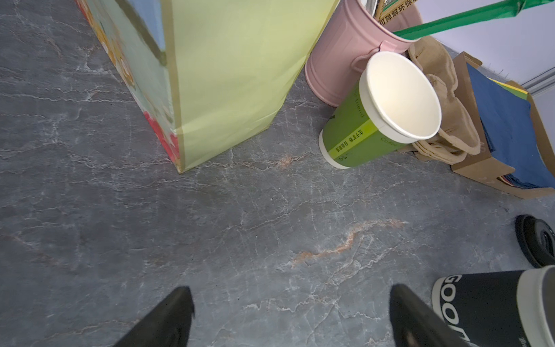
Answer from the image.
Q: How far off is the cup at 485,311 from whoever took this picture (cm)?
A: Its depth is about 21.9 centimeters.
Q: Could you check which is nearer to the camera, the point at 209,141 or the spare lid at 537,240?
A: The point at 209,141.
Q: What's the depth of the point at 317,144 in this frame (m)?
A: I'd say 0.292 meters.
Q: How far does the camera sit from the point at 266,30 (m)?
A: The point at 266,30 sits about 0.119 meters away.
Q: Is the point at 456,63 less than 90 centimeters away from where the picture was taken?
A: yes
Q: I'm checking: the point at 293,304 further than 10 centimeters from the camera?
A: yes
